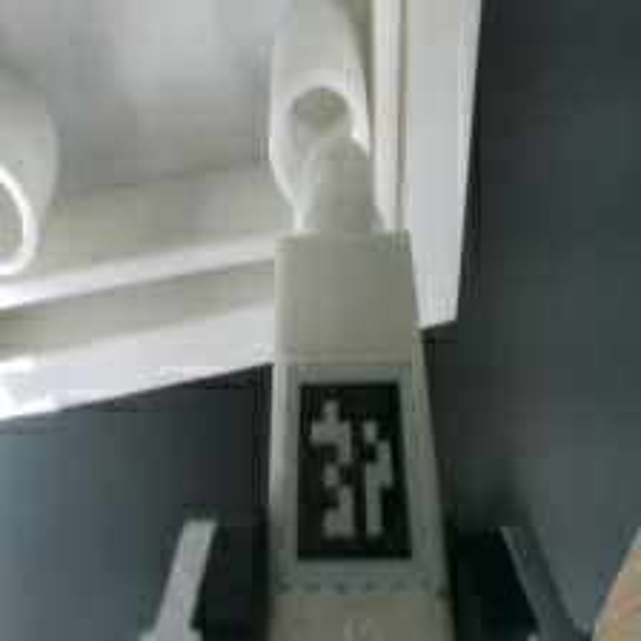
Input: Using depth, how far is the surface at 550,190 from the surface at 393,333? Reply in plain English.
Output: As the crow flies, the surface at 550,190 to the surface at 393,333 is 14.8cm.
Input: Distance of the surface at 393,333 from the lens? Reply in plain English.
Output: Along the camera's viewing axis, the surface at 393,333 is 8.5cm out.
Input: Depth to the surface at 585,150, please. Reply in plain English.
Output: In this image, the depth of the surface at 585,150 is roughly 19.1cm.
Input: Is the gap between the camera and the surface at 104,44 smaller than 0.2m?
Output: Yes.
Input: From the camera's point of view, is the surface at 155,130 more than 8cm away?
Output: Yes.
